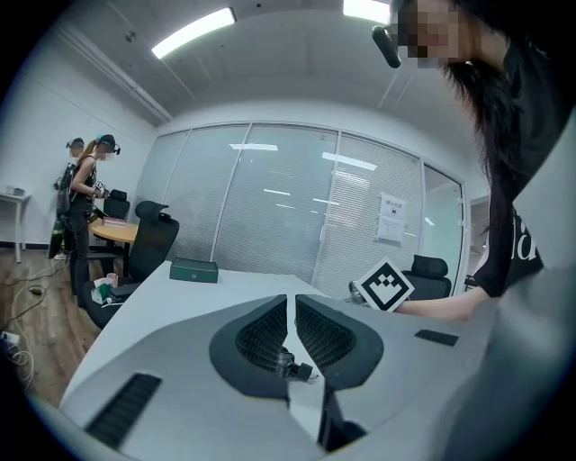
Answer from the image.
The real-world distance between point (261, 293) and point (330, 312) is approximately 69.4cm.
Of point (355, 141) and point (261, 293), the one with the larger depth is point (355, 141).
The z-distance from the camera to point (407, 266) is 112.3cm.
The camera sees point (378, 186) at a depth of 122.0cm.
